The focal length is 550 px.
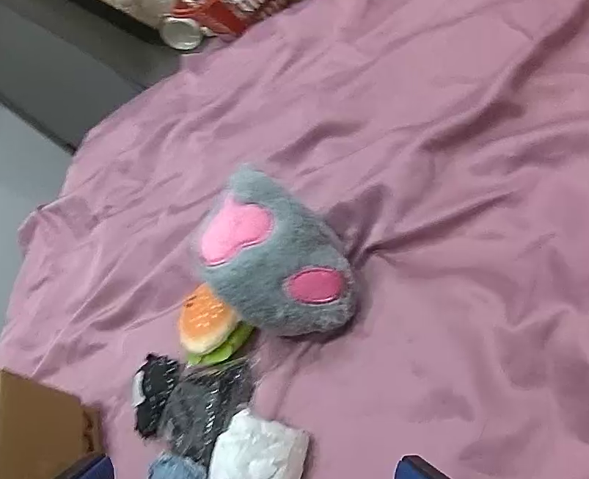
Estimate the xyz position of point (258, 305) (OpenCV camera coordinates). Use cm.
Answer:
(-1.8, 3.2, 26.8)

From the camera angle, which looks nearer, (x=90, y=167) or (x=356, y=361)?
(x=356, y=361)

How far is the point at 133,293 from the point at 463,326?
0.282m

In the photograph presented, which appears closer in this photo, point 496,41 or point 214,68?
point 496,41

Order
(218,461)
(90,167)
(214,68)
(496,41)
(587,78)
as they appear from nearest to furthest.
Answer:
1. (218,461)
2. (587,78)
3. (496,41)
4. (214,68)
5. (90,167)

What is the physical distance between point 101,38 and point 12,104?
0.984 meters

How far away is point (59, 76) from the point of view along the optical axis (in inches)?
54.73

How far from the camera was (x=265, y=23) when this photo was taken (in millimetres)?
545

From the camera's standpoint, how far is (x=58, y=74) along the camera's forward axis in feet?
4.540

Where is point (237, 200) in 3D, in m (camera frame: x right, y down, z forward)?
(-0.029, -0.020, 0.285)

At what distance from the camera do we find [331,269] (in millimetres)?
267

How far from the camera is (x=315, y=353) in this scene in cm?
28.6

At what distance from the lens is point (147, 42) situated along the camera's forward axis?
784mm

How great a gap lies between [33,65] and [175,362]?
1342mm

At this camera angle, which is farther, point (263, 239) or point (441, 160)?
point (441, 160)

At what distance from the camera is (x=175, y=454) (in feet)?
0.895

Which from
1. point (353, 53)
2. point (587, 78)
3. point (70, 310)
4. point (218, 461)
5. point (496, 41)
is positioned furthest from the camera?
point (70, 310)

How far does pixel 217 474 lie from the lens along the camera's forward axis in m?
0.241

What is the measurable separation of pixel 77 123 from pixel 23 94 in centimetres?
19.8

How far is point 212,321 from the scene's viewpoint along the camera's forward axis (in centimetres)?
32.0

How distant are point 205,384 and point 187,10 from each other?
0.464 metres

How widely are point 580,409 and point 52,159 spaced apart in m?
1.722

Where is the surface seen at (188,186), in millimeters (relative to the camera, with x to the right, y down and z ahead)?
(-92, -48, 474)
